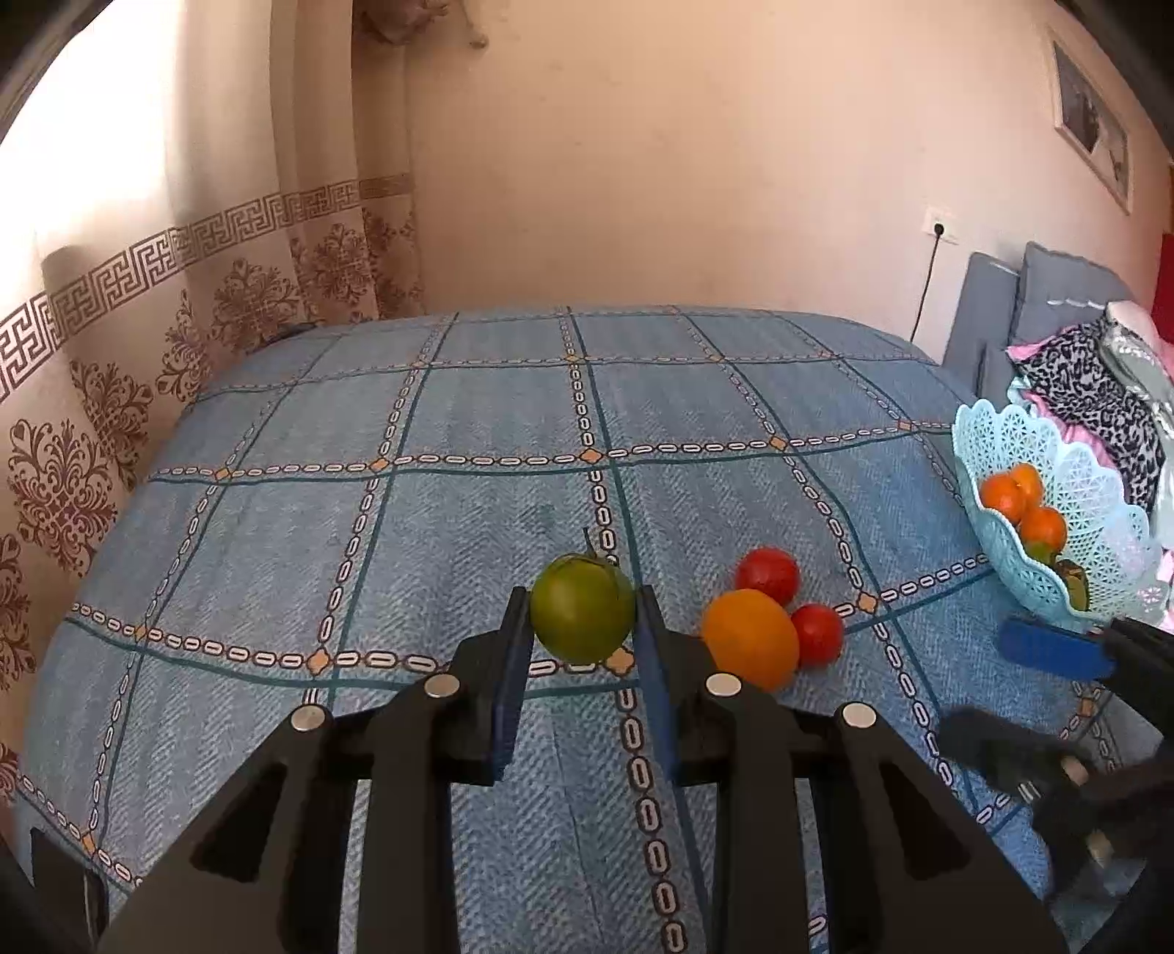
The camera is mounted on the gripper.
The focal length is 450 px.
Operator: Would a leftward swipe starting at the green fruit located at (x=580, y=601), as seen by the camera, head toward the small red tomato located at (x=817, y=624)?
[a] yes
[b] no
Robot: [b]
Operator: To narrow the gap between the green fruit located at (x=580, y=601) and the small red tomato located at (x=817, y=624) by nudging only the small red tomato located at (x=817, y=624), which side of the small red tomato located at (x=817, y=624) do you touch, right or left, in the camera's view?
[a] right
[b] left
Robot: [a]
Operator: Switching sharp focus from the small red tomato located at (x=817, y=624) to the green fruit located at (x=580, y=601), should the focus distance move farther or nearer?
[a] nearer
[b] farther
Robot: [a]
